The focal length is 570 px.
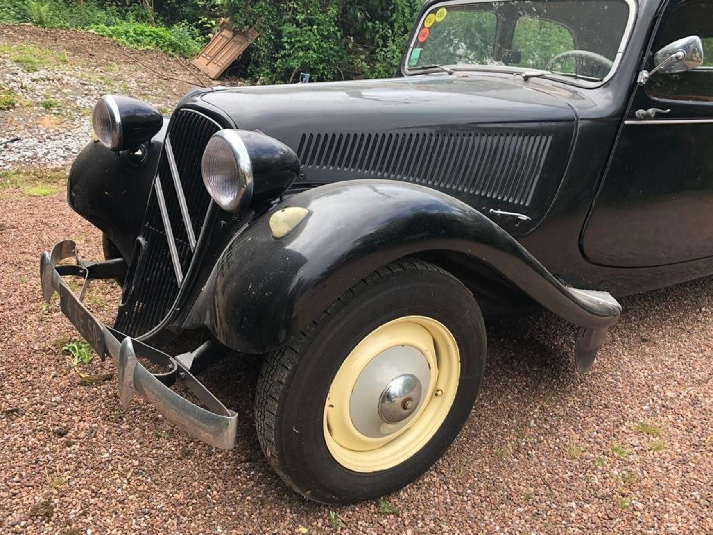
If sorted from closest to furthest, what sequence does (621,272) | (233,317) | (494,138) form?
(233,317) → (494,138) → (621,272)

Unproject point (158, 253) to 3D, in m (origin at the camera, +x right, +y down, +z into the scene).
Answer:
(-0.79, -0.06, 2.27)

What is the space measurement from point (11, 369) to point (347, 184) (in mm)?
1721

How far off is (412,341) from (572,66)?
1576mm

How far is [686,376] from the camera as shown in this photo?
9.15ft

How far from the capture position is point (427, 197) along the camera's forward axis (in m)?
1.75

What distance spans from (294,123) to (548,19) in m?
1.49

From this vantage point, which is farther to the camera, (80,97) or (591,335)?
(80,97)

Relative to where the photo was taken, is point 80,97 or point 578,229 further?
point 80,97

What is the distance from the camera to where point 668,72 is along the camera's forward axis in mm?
2366

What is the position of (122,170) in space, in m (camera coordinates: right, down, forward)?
(-1.09, -0.45, 2.63)

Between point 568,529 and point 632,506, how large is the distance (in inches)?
11.4

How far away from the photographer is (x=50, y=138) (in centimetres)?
638

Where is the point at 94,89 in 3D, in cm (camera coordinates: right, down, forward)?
(-374, -255, 810)

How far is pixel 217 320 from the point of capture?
1621mm

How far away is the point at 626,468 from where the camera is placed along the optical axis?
7.12 ft

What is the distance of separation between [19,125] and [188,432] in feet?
20.8

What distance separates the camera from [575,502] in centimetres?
199

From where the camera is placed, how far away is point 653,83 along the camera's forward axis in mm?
2450

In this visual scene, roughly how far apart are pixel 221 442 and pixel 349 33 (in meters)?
9.03

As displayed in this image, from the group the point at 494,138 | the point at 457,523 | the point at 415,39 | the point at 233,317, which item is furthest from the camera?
the point at 415,39

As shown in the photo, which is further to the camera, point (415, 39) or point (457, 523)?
point (415, 39)

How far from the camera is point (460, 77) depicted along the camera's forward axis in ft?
9.48
